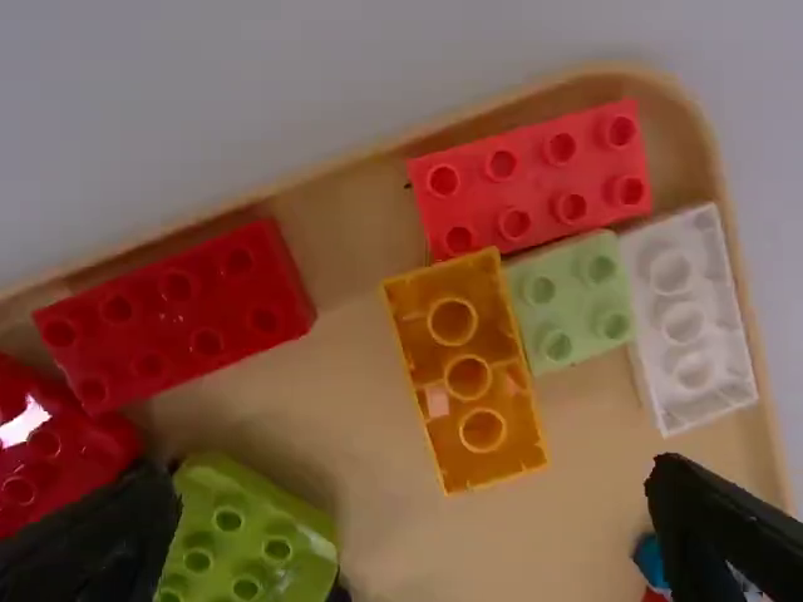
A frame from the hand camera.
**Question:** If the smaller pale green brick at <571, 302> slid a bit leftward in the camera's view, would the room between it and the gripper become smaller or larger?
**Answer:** smaller

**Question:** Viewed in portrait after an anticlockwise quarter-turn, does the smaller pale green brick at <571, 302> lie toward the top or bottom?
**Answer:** top

